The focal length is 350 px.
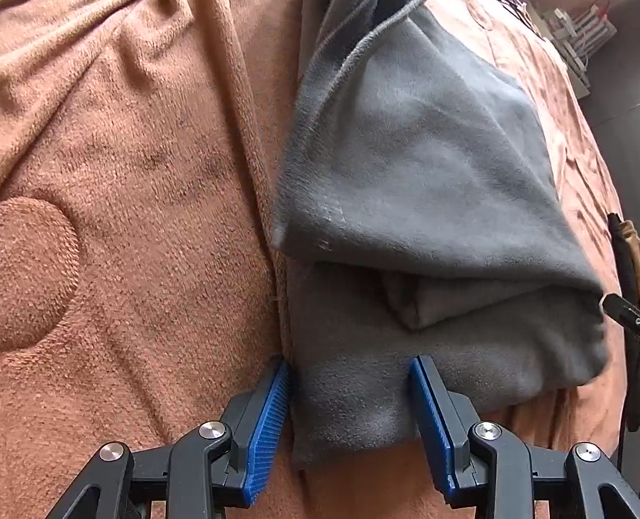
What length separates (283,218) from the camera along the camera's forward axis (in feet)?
0.35

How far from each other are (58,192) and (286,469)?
130 mm

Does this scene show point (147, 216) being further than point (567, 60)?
No

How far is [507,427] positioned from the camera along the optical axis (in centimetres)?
17.7

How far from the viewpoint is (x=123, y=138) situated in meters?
0.12

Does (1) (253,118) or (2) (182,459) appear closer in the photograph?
(2) (182,459)

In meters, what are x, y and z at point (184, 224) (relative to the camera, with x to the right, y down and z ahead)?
(-0.050, -0.013, 0.120)

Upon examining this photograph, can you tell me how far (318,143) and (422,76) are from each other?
0.291 feet

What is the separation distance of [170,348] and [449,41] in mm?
329

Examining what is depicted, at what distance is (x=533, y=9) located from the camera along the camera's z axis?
99.9 centimetres

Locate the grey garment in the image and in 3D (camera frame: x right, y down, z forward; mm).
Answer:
[419, 196], at (39, -25, 134)

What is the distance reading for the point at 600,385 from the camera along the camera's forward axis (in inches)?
11.22

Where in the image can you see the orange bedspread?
(61, 118)

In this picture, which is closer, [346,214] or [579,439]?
[346,214]

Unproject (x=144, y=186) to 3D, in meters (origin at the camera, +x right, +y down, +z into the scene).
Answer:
(-0.065, -0.027, 0.115)

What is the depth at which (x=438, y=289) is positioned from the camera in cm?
13.2

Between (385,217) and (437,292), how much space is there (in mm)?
38

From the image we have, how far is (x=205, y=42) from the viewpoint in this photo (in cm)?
14.5

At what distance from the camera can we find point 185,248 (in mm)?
118
